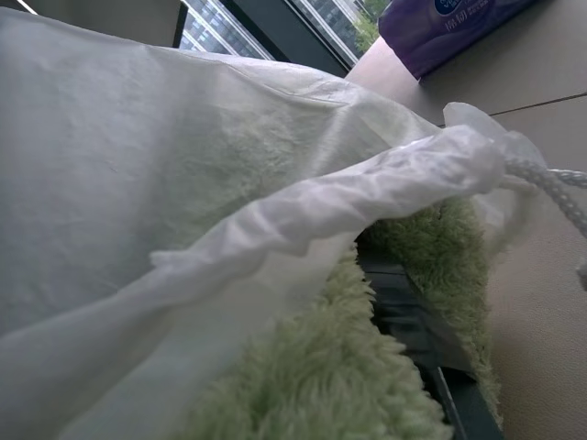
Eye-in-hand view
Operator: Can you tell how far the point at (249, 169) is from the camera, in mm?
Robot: 97 mm
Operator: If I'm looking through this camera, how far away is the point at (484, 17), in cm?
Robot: 27.7 cm
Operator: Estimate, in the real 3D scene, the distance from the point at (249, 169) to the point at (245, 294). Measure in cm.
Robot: 3.9 cm
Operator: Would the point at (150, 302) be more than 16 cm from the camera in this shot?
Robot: Nope
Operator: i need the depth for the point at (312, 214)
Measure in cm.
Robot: 7.3 cm
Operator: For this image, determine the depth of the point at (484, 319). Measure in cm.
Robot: 9.2 cm
